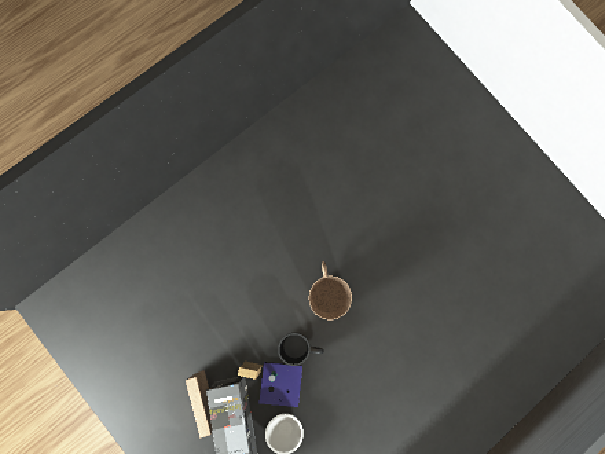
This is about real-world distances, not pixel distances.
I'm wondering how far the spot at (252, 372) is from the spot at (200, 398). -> ~0.126 m
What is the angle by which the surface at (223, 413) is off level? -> ~0 degrees
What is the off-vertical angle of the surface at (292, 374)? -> ~90 degrees
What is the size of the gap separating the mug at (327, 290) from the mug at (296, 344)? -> ~0.061 m
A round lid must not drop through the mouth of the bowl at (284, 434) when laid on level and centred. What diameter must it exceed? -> ~0.077 m
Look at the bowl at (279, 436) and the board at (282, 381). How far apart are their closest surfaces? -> ~0.018 m
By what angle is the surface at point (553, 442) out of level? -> ~90 degrees
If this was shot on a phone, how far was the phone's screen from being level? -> ~7 degrees
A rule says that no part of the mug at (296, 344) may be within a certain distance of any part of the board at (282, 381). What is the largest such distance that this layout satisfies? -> ~0.012 m
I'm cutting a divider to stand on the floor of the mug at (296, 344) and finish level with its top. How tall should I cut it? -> ~0.056 m
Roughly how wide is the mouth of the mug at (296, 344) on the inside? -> ~0.065 m
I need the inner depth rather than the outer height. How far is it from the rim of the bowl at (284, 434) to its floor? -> ~0.038 m
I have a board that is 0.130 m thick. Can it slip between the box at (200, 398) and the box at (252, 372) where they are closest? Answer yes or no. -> no
